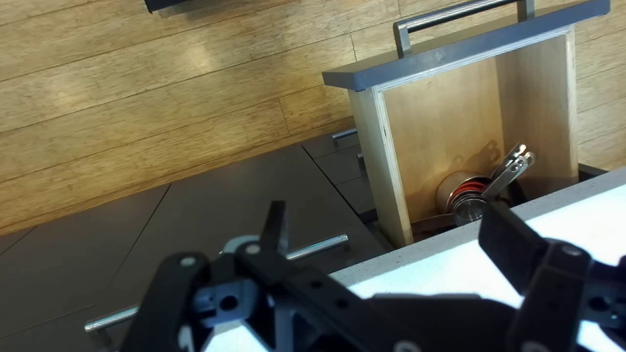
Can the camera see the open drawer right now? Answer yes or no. Yes
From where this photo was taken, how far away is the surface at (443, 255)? The camera is 40.8 centimetres from the surface at (443, 255).
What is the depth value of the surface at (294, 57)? Around 121.5 centimetres.
